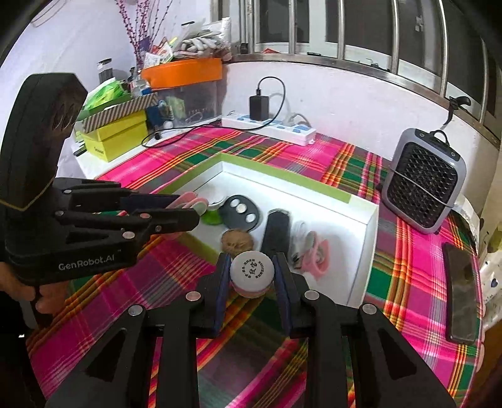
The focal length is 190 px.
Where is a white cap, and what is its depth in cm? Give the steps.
Position in the image: (251, 269)
Opposite edges: (252, 250), (252, 297)
Size in the image = 297 − 250 = 47 px
Actual size ≈ 2.8 cm
Distance = focal length × actual size / size in the image = 190 × 2.8 / 47 = 11.3 cm
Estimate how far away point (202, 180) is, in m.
0.280
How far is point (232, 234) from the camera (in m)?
0.181
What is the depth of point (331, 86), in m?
0.385
